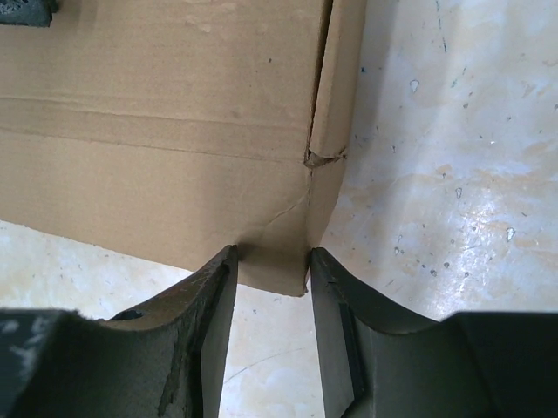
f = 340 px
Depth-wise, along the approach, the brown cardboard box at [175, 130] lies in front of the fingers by 3.9 cm.
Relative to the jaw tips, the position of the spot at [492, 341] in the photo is lower.
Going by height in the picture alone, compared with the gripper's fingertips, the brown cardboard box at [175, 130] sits higher.
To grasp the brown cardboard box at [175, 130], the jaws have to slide left.
